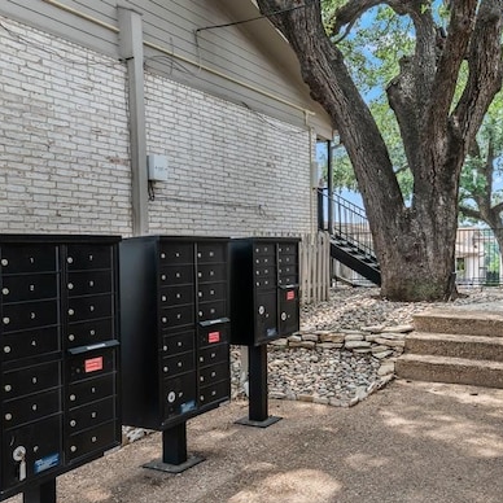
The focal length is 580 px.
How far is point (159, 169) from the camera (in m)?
7.64
